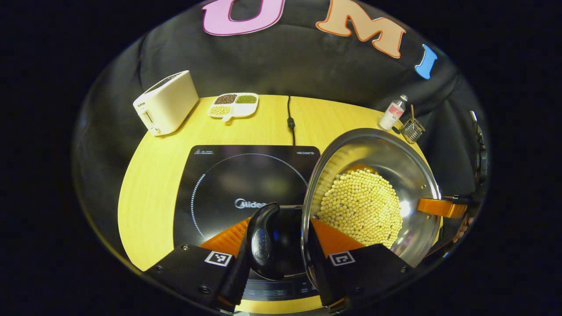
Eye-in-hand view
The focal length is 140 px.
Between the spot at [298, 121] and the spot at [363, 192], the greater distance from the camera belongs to the spot at [298, 121].
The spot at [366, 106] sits 49.8 cm from the camera.
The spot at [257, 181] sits 22.4 cm from the camera.
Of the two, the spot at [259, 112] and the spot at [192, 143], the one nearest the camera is the spot at [192, 143].
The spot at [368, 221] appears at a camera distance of 14.4 cm.
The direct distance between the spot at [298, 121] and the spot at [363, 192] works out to 29.8 cm.
